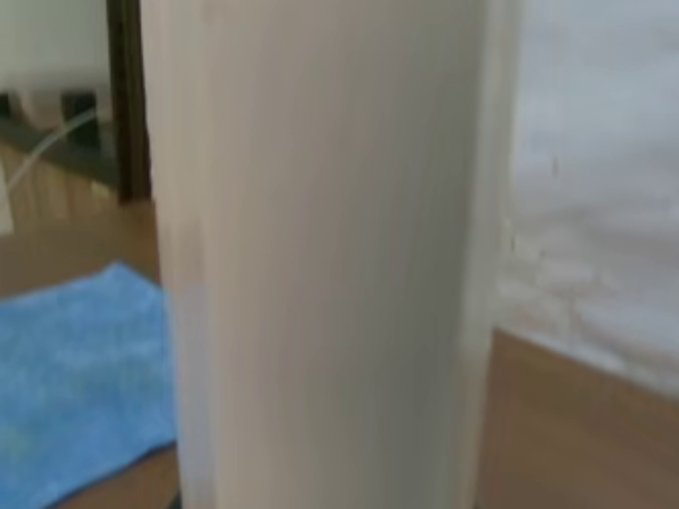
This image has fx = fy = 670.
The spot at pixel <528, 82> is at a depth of 53.3 cm.
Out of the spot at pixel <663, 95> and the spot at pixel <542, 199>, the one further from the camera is the spot at pixel <542, 199>.
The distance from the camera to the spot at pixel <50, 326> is 59.0 cm.
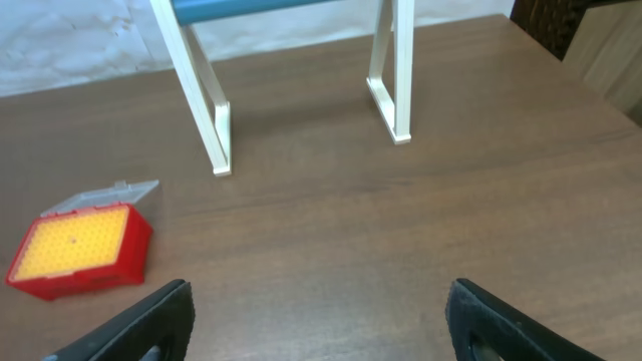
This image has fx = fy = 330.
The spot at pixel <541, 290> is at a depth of 36.1 cm.
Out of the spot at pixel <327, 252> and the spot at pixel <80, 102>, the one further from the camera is the spot at pixel <80, 102>.
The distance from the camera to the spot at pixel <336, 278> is 39.0 cm.
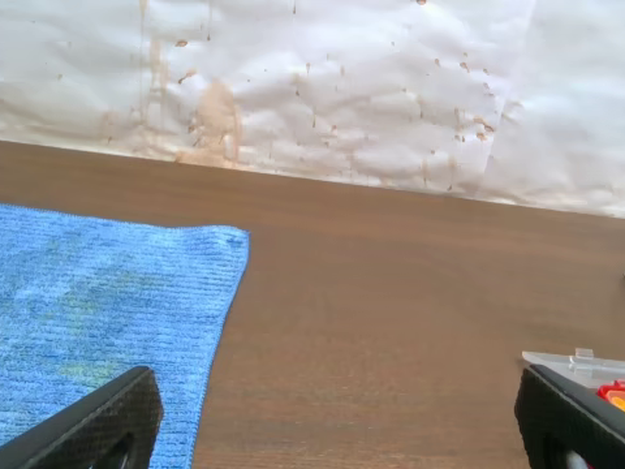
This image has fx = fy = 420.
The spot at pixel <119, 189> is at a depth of 51.3 cm.
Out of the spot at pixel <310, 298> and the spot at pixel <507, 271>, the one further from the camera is the spot at pixel <507, 271>.
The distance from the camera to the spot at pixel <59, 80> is 55.7 cm.
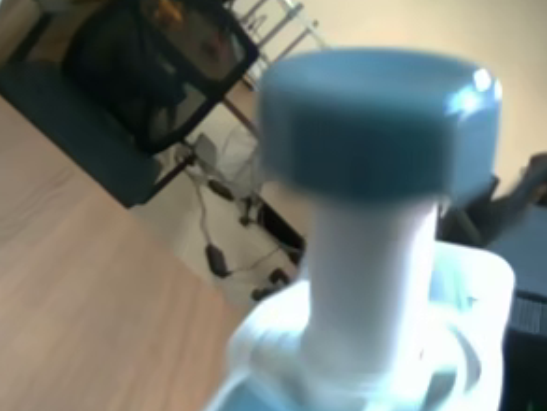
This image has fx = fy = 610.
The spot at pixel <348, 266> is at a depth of 7.2 cm.
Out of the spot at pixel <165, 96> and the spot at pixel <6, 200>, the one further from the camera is the spot at pixel <165, 96>.
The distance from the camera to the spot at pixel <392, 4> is 366.0 cm.
